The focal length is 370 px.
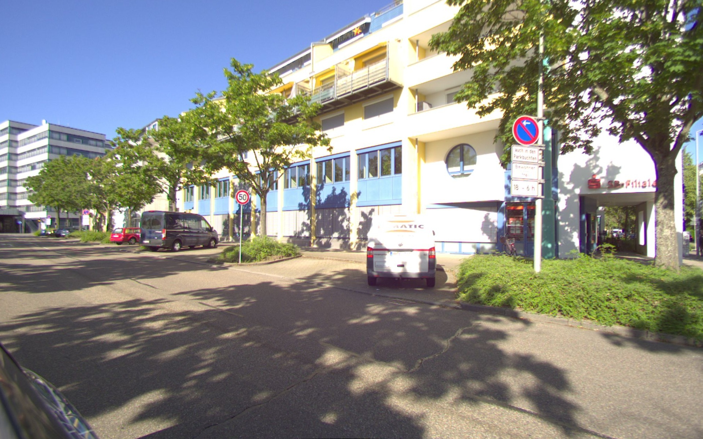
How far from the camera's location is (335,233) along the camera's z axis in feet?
79.0

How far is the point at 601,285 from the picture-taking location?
6.10 metres

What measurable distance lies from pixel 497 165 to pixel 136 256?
19.7m

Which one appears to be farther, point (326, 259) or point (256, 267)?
point (326, 259)

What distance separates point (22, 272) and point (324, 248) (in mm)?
14676

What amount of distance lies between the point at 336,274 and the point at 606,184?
13376 millimetres

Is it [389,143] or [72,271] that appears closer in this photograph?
[72,271]

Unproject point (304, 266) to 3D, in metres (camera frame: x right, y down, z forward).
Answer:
(-1.67, 1.88, 14.74)

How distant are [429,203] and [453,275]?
952 cm

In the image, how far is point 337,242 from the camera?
23705 mm

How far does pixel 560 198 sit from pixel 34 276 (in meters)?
21.0

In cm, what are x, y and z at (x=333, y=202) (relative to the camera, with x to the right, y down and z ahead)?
(-83, -101, 2444)

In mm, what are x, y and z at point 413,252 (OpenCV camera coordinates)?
(1697, 828, 9204)

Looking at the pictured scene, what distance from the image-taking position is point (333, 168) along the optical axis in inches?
963

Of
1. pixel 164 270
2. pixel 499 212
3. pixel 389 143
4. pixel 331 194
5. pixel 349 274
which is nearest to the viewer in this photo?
pixel 349 274

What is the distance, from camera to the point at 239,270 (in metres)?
13.4

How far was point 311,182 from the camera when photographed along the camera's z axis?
30.6 meters

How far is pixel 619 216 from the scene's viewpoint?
35.9 m

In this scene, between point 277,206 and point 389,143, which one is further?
point 277,206

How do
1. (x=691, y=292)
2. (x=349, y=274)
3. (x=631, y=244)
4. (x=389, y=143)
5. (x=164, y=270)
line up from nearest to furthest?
(x=691, y=292), (x=349, y=274), (x=164, y=270), (x=389, y=143), (x=631, y=244)

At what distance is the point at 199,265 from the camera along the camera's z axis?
15581mm

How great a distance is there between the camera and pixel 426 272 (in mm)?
9047

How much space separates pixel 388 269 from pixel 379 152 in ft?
43.9
